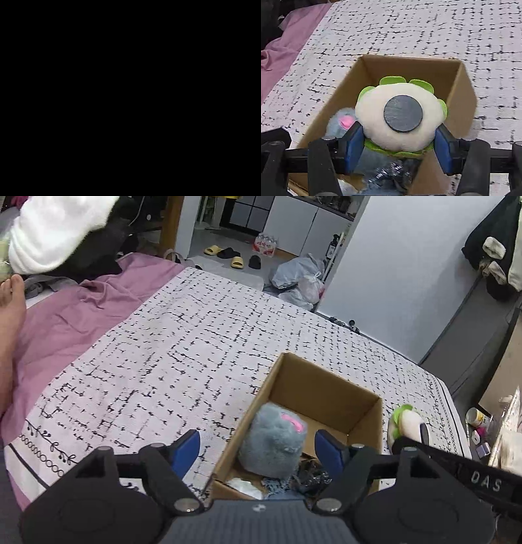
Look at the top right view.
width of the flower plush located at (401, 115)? About 2.1 in.
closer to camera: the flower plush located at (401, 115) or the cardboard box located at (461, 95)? The flower plush.
